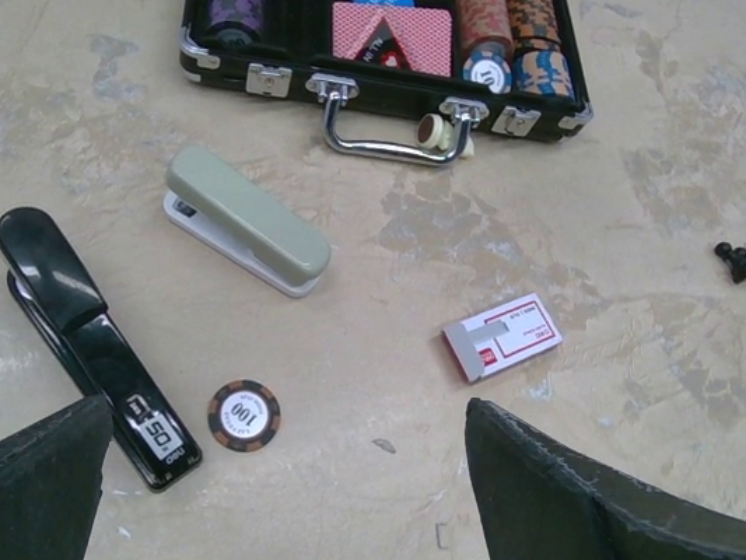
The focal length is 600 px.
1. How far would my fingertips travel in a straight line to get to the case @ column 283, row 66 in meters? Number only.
0.31
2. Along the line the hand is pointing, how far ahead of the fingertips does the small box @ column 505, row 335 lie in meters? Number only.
0.16
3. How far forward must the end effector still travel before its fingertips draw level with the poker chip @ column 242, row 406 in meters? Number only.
0.10
